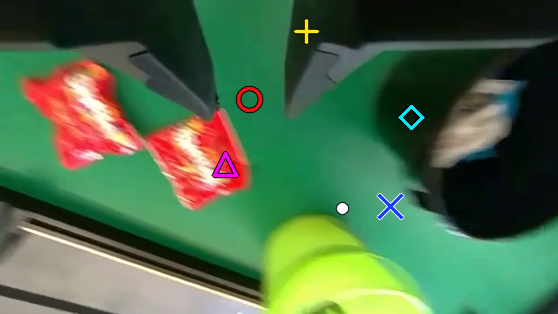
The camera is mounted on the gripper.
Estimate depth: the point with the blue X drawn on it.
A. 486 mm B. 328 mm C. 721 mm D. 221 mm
B
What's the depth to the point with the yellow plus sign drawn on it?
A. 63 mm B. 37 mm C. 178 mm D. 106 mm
A
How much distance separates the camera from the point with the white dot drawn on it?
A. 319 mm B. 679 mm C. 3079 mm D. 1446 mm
A
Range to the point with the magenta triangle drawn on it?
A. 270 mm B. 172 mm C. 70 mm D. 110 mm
A
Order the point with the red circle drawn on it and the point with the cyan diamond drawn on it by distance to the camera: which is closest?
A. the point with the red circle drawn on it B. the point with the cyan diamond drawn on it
B
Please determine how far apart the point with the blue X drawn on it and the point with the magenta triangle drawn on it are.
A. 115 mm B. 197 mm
B
